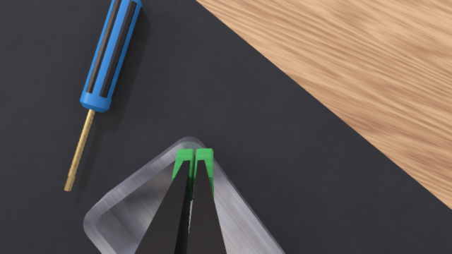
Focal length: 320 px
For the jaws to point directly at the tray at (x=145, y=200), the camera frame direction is down.
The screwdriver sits 3.4 inches from the gripper's fingertips.
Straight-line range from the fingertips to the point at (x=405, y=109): 6.8 inches.
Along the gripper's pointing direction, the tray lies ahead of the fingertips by 1.6 inches.
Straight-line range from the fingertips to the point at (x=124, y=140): 3.1 inches.
